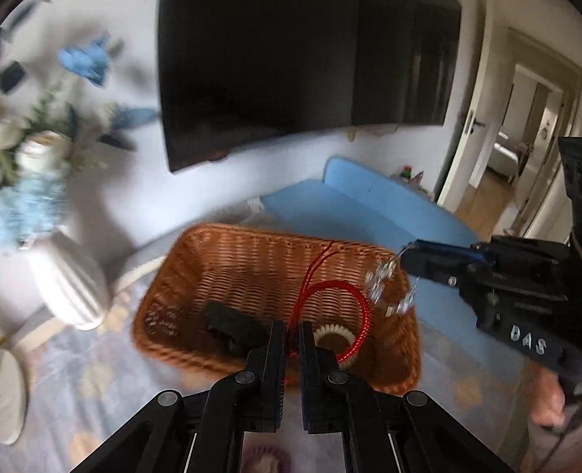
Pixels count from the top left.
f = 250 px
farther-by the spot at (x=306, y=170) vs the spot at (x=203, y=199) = 15.0 centimetres
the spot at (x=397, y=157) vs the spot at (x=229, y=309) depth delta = 65.5 centimetres
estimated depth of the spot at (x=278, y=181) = 53.0 centimetres
